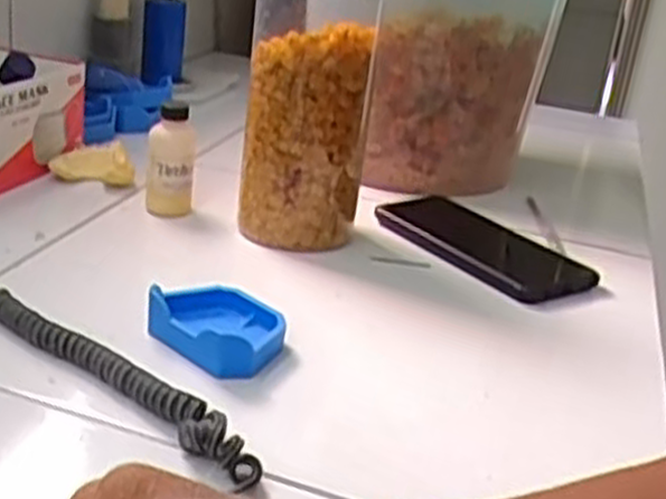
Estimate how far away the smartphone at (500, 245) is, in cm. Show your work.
Edges: (389, 202), (578, 294)
True size across the view ≈ 15.8 cm
Apparent size = √((578 - 389)² + (294 - 202)²) = 210 px
Focal length ≈ 890 px
Distance = focal length · true size / apparent size = 890 · 15.8 / 210 = 67.0 cm
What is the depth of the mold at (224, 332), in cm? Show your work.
Edges: (149, 288), (273, 360)
True size across the view ≈ 8.2 cm
Apparent size = √((273 - 149)² + (360 - 288)²) = 143 px
Distance = focal length · true size / apparent size = 890 · 8.2 / 143 = 51.0 cm
